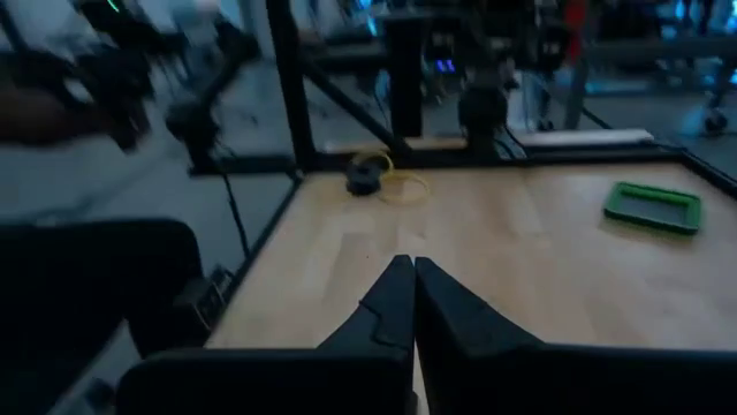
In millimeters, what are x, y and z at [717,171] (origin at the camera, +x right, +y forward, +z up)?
(596, 635, 65)

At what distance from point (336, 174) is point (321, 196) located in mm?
92

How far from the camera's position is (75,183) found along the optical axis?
2625mm

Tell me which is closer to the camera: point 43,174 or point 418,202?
point 418,202

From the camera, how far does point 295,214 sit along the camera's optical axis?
2.139 ft

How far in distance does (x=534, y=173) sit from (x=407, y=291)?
2.321ft

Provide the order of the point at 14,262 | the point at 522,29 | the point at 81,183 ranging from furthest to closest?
the point at 81,183 > the point at 14,262 > the point at 522,29

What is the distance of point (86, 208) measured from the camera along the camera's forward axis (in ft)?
7.447

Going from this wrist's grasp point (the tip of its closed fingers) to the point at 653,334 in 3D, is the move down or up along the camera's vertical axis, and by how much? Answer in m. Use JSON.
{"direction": "down", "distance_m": 0.111}

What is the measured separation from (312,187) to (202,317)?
374 mm

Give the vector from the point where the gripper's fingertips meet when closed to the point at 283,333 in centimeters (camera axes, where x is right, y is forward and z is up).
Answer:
(-11.0, 31.2, -12.2)

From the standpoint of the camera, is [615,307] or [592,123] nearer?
[615,307]

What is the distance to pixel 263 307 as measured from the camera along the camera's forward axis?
46.3 cm

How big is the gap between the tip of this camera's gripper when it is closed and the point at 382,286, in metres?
0.029

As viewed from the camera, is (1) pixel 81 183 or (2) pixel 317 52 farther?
(1) pixel 81 183

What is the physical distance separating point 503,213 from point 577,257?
13.6 cm

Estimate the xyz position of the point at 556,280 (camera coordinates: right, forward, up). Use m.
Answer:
(0.229, 0.460, -0.089)

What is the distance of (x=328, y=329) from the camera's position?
16.65 inches

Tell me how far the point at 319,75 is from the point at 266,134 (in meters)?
2.725

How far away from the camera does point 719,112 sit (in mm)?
2846

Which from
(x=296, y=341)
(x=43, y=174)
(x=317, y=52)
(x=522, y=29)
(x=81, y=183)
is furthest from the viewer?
(x=43, y=174)

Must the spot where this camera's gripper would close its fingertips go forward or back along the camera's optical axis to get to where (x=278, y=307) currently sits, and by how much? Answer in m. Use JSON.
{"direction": "forward", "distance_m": 0.352}

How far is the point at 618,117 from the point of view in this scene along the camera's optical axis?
2843 millimetres

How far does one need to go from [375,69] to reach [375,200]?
1.768ft

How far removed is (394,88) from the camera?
3.455 feet

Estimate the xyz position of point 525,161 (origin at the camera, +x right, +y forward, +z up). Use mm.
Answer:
(305, 737, 93)

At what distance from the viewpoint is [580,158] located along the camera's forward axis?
2.405 ft
